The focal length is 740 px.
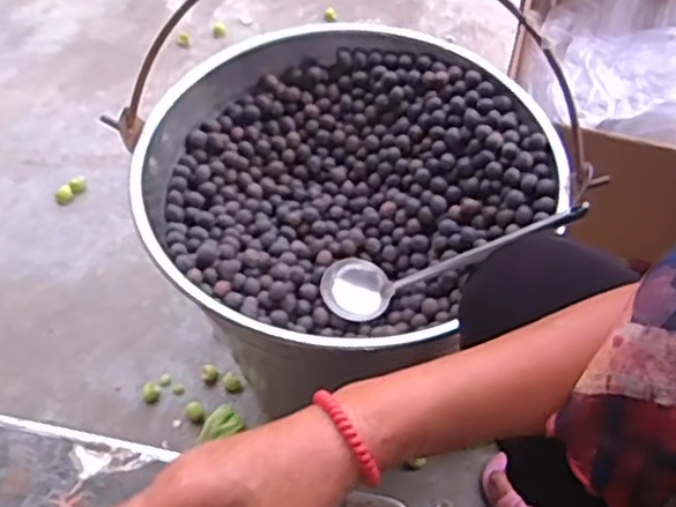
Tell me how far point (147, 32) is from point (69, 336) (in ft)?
1.70

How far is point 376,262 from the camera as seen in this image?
0.62 meters

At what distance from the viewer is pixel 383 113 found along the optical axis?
0.67m

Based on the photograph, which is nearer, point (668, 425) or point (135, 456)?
point (668, 425)

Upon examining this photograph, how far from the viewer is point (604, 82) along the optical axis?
80.8 centimetres

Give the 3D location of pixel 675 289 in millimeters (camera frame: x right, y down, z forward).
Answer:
(162, 17, 342)

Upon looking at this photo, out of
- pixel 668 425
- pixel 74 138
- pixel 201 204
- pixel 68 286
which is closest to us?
pixel 668 425

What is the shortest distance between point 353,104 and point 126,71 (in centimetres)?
52.5

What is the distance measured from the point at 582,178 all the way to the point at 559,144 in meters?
0.05

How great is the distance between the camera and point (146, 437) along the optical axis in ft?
2.53

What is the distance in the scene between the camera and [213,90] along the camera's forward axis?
26.14 inches

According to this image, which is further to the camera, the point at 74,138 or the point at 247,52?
the point at 74,138

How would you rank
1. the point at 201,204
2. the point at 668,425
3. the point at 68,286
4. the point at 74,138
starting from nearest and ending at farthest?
the point at 668,425 < the point at 201,204 < the point at 68,286 < the point at 74,138

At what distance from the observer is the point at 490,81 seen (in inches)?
25.00

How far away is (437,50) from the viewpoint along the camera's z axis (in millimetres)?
658

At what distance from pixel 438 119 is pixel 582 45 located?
30.7 centimetres

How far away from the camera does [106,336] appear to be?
824 mm

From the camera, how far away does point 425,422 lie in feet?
1.06

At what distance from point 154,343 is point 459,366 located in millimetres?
542

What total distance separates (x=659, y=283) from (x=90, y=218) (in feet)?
2.41

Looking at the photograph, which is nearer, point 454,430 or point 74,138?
point 454,430

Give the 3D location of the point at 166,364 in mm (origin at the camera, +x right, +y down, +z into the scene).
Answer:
(-181, 119, 810)

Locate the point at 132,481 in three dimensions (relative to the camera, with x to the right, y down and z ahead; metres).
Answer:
(-0.173, 0.194, 0.645)
